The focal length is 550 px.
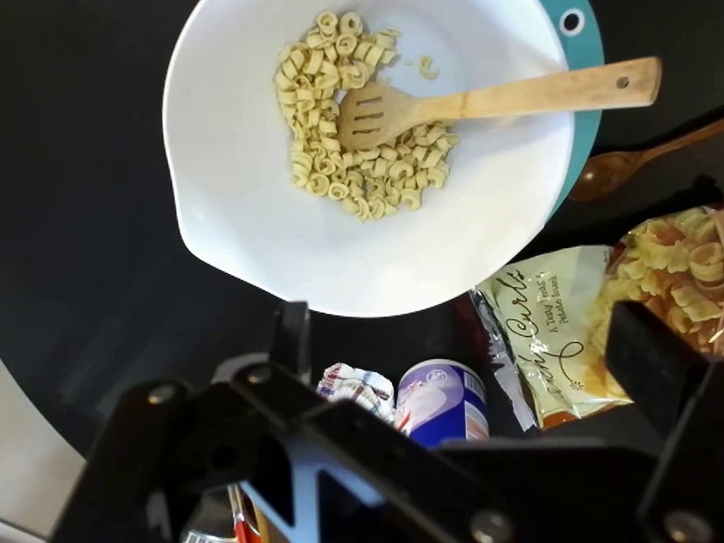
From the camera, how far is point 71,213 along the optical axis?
2.103ft

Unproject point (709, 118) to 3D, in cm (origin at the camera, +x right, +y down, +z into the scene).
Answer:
(30.9, -13.6, 49.5)

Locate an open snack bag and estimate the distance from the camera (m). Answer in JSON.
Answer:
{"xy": [566, 325], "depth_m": 0.561}

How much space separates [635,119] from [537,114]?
0.166 m

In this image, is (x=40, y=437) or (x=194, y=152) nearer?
(x=194, y=152)

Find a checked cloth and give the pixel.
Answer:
(357, 388)

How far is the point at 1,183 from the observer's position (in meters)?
0.634

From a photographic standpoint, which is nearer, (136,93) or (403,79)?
(403,79)

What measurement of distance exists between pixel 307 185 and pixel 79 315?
1.293ft

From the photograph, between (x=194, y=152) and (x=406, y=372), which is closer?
(x=194, y=152)

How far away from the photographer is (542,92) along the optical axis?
0.352 metres

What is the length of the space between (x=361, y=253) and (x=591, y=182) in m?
0.225

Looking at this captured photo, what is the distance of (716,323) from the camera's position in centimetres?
54.1

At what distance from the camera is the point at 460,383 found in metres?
0.634

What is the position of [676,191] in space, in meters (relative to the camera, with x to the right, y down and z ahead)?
(0.301, -0.076, 0.531)

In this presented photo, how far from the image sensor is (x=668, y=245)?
21.11 inches

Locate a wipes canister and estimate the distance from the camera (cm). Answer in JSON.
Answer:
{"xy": [443, 404], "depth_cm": 60.5}

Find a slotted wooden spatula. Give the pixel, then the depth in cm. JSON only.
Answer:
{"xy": [537, 95], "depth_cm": 35.5}

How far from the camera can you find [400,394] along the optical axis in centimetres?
66.4

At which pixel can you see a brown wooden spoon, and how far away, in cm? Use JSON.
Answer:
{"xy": [688, 140], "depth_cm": 50.1}

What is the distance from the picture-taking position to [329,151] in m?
0.529

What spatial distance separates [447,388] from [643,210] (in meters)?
0.275
